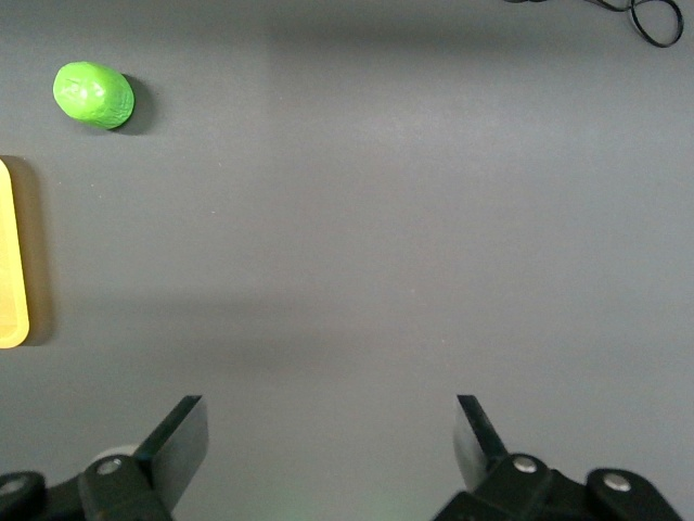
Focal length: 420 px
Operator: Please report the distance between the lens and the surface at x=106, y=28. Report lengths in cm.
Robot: 52.1 cm.
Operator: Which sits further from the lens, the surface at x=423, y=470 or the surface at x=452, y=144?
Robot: The surface at x=423, y=470.
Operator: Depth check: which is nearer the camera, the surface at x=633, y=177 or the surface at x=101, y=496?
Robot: The surface at x=101, y=496.
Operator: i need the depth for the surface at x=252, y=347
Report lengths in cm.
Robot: 60.3 cm.
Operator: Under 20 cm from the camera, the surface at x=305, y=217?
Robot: No.
